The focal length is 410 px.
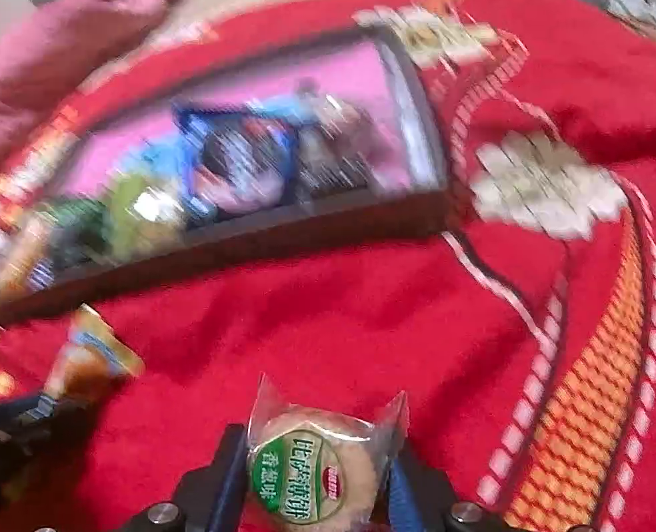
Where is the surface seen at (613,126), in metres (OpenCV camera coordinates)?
(0.158, -0.085, 0.179)

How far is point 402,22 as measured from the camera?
38.1 centimetres

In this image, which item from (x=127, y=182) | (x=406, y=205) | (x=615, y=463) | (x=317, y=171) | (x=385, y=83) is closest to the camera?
(x=615, y=463)

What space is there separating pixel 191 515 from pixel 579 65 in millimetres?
311

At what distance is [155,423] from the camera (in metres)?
0.154

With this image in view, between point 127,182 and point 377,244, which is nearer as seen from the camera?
point 377,244

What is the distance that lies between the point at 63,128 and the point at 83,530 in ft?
1.735

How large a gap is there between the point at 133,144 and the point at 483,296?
0.324 meters

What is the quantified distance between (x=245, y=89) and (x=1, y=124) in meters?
0.627

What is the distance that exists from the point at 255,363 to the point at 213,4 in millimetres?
1013

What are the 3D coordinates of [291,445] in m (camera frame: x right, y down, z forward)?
(-0.009, 0.046, 0.097)

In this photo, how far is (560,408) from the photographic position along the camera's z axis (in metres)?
0.111

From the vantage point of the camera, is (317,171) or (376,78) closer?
(317,171)

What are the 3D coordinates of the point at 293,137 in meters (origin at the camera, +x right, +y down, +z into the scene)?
(-0.016, -0.061, 0.187)

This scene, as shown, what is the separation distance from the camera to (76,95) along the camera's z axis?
56.9 cm

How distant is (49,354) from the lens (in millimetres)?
188

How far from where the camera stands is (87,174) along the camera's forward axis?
1.066 feet

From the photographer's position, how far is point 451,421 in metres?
0.120

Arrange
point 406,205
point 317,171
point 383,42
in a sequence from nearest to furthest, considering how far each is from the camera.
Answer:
point 406,205, point 317,171, point 383,42

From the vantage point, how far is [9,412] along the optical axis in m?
0.154

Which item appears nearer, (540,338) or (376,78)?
(540,338)

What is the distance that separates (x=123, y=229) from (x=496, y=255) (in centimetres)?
18.2

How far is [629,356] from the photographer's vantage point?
4.38 inches
